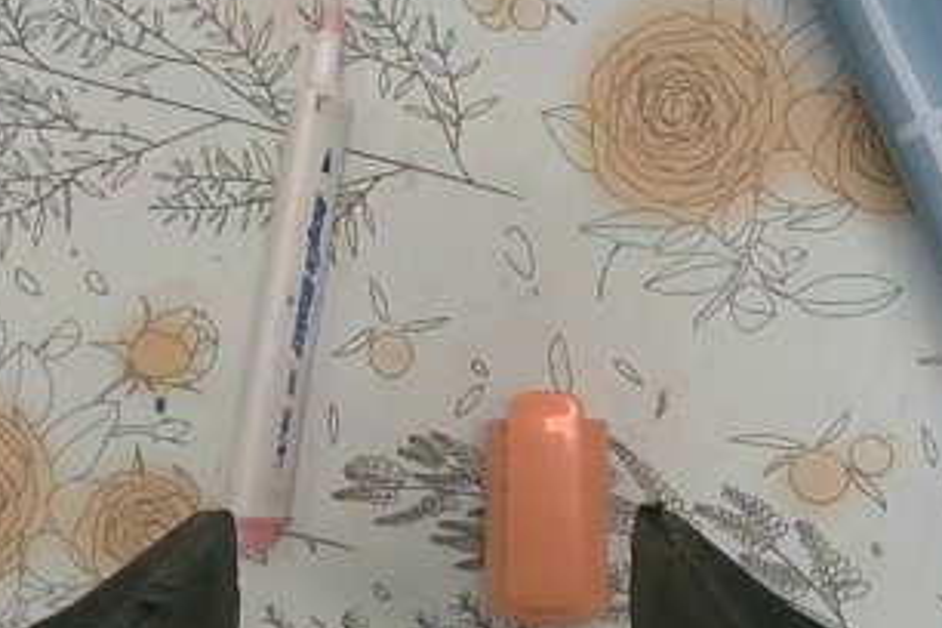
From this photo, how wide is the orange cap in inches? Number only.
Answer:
0.9
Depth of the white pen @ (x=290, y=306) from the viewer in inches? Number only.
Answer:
9.5
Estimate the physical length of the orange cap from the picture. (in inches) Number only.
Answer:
1.7
